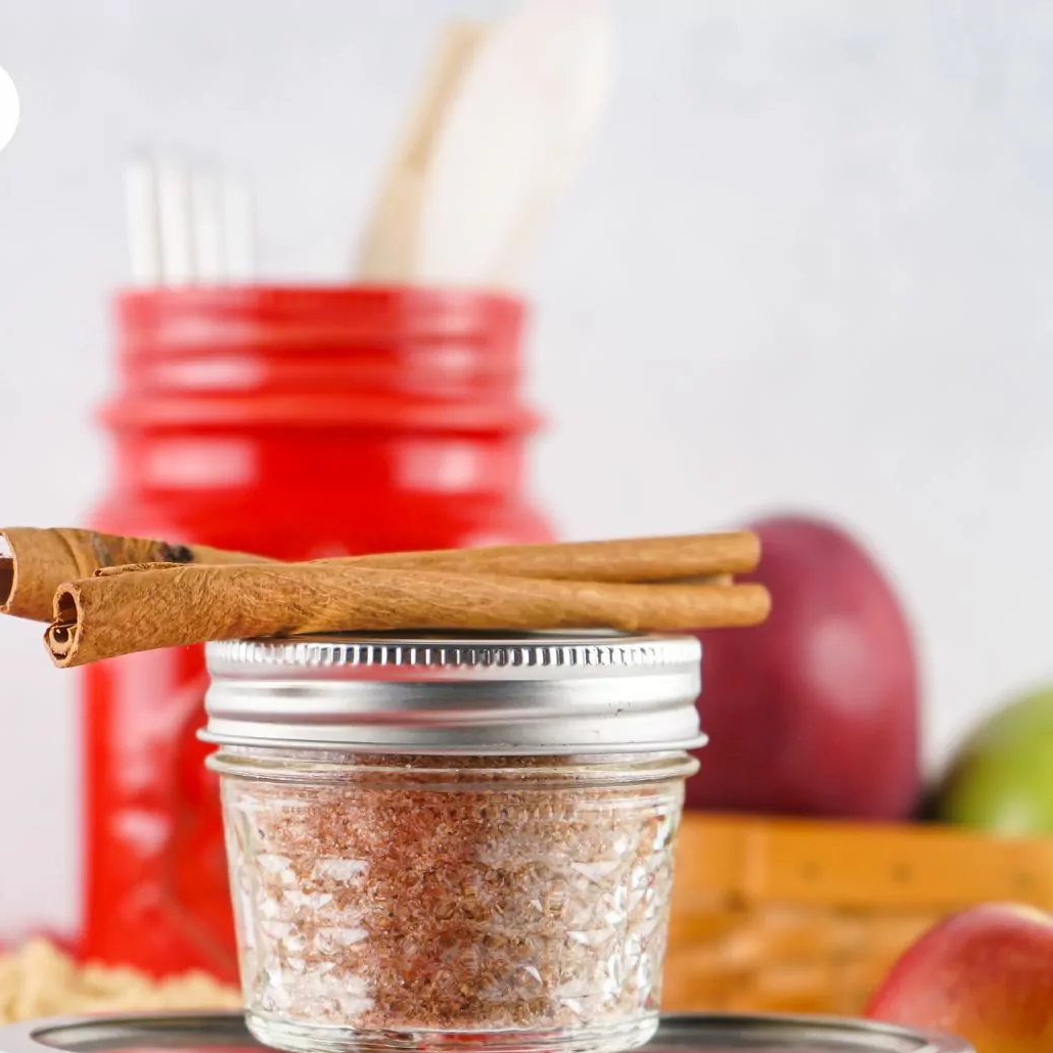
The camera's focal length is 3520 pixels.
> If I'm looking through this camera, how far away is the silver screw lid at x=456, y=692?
52.2 cm.
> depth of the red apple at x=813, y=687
72.9 cm.
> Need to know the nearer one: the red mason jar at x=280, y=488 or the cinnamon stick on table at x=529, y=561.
The cinnamon stick on table.
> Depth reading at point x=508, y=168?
69.6 cm.
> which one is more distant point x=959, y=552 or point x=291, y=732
Point x=959, y=552.
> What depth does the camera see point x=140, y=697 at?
69.8 cm.
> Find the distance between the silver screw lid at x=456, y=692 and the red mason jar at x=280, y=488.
18.1 cm.
